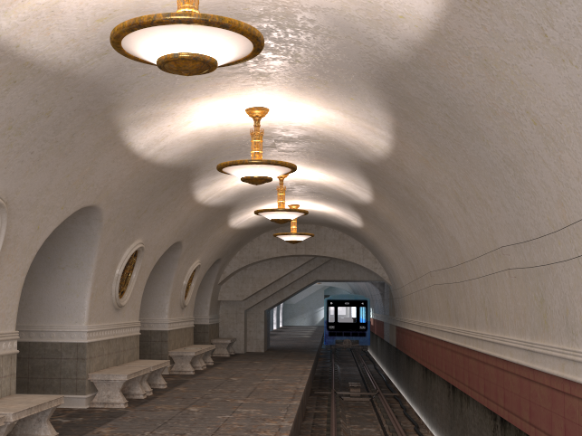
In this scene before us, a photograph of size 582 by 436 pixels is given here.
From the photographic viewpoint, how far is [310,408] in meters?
20.1

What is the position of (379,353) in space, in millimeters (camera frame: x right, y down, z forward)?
(3843, 5891, 35051)

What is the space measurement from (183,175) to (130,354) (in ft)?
12.4

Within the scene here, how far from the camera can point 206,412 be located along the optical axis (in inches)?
453

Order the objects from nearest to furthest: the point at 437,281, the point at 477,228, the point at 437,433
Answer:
1. the point at 477,228
2. the point at 437,281
3. the point at 437,433

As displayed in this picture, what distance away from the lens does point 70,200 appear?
959 cm

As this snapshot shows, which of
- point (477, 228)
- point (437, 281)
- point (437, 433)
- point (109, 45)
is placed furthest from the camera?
point (437, 433)

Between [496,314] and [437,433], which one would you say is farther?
[437,433]

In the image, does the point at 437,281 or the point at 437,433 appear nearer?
the point at 437,281

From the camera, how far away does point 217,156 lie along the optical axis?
12529 millimetres

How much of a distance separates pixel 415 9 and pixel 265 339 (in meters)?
22.3

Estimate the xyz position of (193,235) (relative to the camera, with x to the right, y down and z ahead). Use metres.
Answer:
(-2.11, 0.38, 17.18)

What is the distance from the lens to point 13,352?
8.95 metres

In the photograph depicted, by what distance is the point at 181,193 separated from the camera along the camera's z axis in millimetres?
13577

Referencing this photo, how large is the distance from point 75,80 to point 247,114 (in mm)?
3232

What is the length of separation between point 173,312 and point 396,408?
635 centimetres

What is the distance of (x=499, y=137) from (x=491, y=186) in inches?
46.5

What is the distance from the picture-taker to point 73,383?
11.7m

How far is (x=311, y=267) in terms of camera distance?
25912 millimetres

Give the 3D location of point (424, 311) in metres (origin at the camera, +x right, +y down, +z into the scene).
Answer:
(2.78, 1.97, 16.99)

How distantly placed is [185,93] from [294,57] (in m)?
1.62

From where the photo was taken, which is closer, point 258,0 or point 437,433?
point 258,0

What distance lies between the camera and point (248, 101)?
31.9 ft
